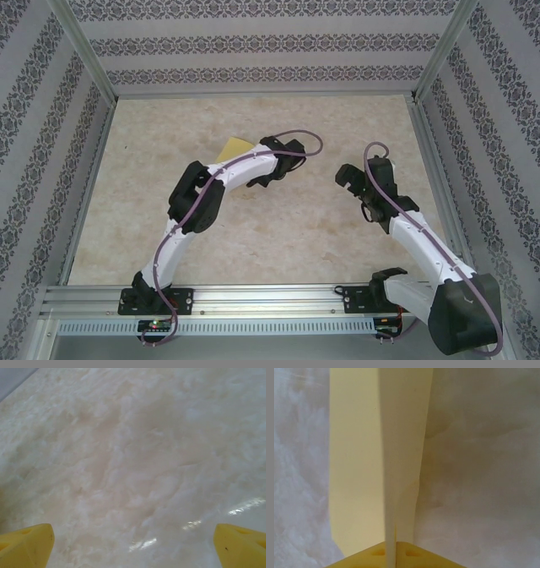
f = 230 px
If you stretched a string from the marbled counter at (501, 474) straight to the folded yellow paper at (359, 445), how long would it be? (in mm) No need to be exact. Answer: About 103 mm
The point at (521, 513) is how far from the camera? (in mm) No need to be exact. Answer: About 113 mm
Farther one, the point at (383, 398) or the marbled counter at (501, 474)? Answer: The point at (383, 398)
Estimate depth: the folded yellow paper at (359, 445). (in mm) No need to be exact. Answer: About 171 mm
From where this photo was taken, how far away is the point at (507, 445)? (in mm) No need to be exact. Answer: About 113 mm
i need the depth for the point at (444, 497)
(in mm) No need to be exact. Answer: About 139 mm
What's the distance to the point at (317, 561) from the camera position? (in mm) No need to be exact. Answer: About 254 mm
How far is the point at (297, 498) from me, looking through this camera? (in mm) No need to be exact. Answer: About 265 mm
